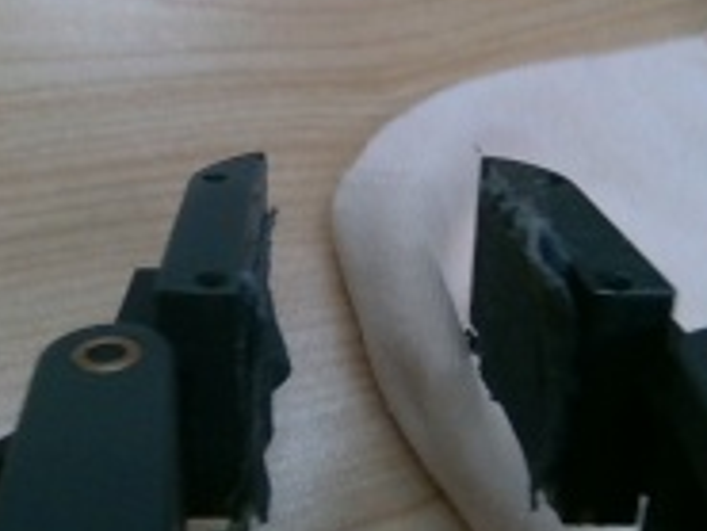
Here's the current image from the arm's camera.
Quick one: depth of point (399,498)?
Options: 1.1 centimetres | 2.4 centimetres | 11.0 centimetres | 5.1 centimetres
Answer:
11.0 centimetres
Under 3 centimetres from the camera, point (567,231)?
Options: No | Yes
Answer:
No
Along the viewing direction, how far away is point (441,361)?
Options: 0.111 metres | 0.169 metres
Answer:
0.111 metres
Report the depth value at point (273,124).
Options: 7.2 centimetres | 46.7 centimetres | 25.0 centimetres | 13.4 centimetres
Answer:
13.4 centimetres
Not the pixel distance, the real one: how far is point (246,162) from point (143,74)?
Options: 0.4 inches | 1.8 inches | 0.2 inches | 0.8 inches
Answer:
1.8 inches
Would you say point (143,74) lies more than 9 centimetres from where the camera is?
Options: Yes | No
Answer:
Yes
